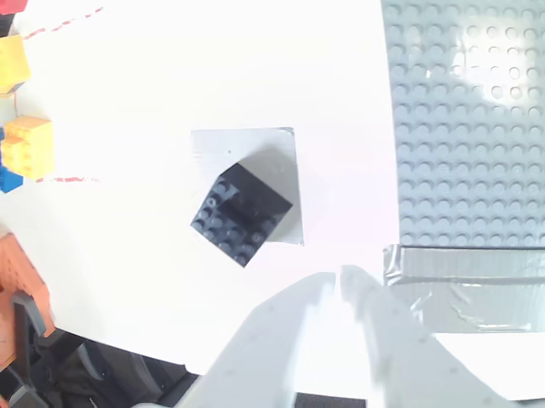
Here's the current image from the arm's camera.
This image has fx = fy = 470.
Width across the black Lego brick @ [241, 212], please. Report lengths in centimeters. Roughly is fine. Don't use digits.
three centimetres
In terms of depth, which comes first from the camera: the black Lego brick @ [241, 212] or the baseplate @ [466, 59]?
the baseplate
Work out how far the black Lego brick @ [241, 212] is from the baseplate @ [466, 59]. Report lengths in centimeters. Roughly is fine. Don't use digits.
eleven centimetres
